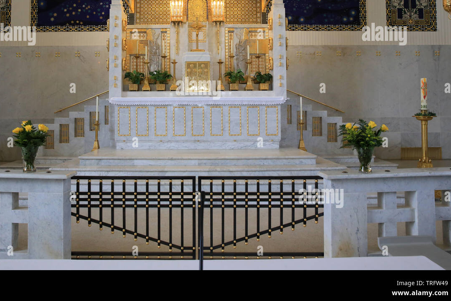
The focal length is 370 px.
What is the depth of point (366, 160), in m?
4.64
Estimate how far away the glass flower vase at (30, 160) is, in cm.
500.0
